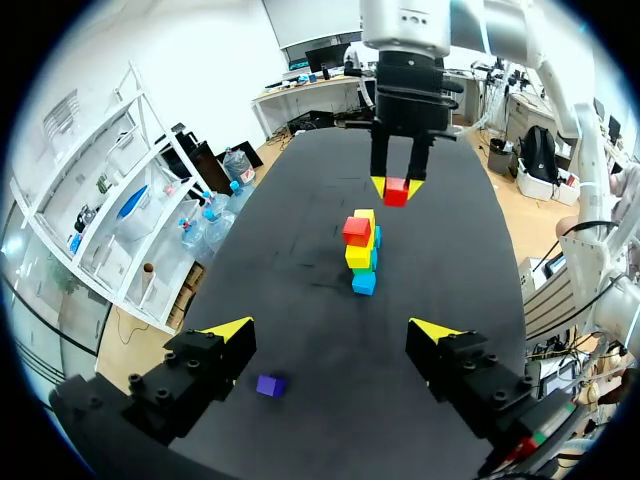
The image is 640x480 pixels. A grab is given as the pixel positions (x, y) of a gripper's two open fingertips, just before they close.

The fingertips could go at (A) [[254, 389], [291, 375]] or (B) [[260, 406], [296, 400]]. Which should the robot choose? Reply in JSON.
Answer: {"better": "A", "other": "slips"}

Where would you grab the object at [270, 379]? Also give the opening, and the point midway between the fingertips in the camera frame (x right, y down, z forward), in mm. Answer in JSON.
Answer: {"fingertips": [[267, 404], [283, 367]], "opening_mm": 73, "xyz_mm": [-85, 224, 269]}

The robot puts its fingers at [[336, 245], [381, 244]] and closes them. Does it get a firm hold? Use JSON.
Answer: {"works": true}

